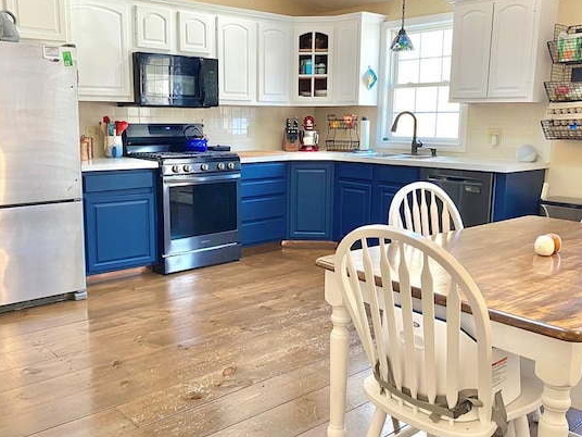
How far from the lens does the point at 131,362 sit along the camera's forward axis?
2.77 meters

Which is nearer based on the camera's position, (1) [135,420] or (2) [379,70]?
(1) [135,420]

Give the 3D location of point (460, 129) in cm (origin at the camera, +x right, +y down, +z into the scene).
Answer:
(140, -73, 483)

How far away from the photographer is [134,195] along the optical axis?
4.04 m

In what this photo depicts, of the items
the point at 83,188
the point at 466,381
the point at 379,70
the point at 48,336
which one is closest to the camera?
the point at 466,381

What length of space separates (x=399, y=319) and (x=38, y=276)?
2.52m

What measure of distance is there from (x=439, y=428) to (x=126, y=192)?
119 inches

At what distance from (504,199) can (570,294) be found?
254cm

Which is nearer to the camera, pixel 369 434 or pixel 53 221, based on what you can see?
pixel 369 434

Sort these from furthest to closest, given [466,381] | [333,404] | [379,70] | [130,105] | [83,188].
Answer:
[379,70]
[130,105]
[83,188]
[333,404]
[466,381]

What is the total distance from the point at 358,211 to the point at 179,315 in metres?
2.02

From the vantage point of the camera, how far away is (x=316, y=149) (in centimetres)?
549

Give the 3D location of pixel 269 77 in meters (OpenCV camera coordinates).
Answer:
(-0.19, -1.26, 5.18)

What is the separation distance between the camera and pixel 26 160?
3.33 metres

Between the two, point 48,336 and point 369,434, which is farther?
point 48,336

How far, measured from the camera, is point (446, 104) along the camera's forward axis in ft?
16.4

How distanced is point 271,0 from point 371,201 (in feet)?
7.24

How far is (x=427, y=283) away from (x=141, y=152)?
357 cm

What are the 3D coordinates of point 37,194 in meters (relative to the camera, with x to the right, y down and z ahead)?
(-1.51, -0.15, 3.40)

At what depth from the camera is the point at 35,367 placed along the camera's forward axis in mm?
2695

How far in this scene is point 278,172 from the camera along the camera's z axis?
4.98m

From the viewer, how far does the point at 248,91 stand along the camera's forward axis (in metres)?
5.06

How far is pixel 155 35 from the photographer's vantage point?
438 centimetres
